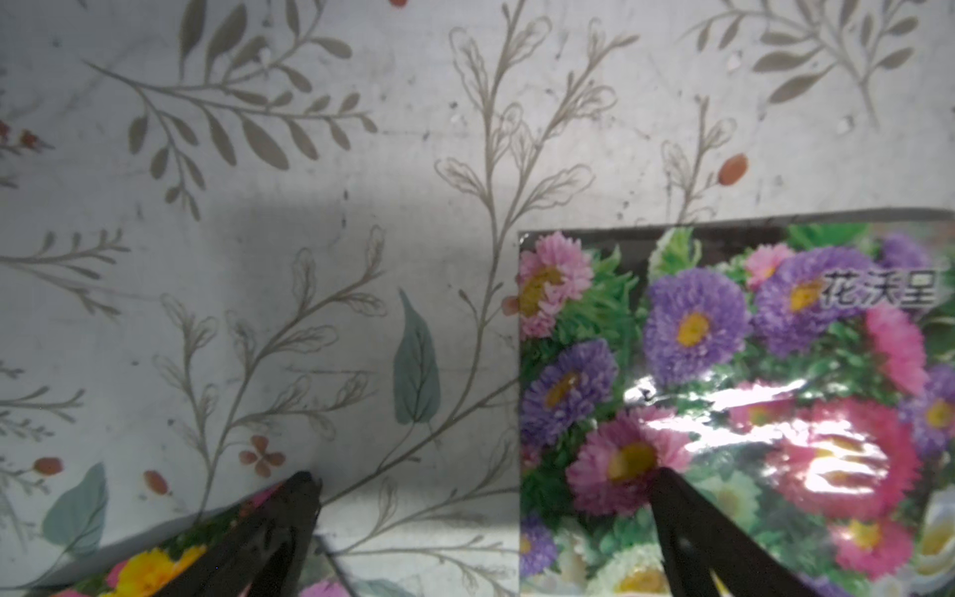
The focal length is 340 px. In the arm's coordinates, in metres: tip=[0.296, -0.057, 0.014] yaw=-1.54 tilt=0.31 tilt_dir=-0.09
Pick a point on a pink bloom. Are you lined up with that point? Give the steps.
Pink bloom: at (631, 444)
Spot straight below the gripper: (477, 484)
Offset right in the picture ≈ 0.044 m
Offset up in the picture ≈ 0.012 m
Picture right, in the arm's axes = (cos(yaw), sin(yaw)) = (cos(-1.54), sin(-1.54)) = (0.031, -1.000)
Picture up, in the arm's axes = (-sin(yaw), cos(yaw)) = (1.000, 0.031)
Move = offset right × picture right + offset up × picture up = 0.044 × (0.031, -1.000) + 0.012 × (1.000, 0.031) = (0.013, -0.044) m
New position = tip + move = (0.296, -0.057) + (0.013, -0.044) = (0.309, -0.101) m
Distance to move = √(0.013² + (-0.044)²) = 0.046 m
Lined up (within 0.02 m)? 0.046 ≥ 0.02, so no
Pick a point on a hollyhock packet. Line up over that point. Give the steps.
Hollyhock packet: at (744, 357)
Spot straight below the gripper: (477, 484)
Offset right in the picture ≈ 0.072 m
Offset up in the picture ≈ 0.036 m
Picture right, in the arm's axes = (cos(yaw), sin(yaw)) = (cos(-1.54), sin(-1.54)) = (0.031, -1.000)
Picture up, in the arm's axes = (-sin(yaw), cos(yaw)) = (1.000, 0.031)
Move = offset right × picture right + offset up × picture up = 0.072 × (0.031, -1.000) + 0.036 × (1.000, 0.031) = (0.038, -0.071) m
New position = tip + move = (0.296, -0.057) + (0.038, -0.071) = (0.334, -0.128) m
Distance to move = √(0.038² + (-0.071)²) = 0.081 m
Lined up to begin with (within 0.02 m)? 0.081 ≥ 0.02, so no
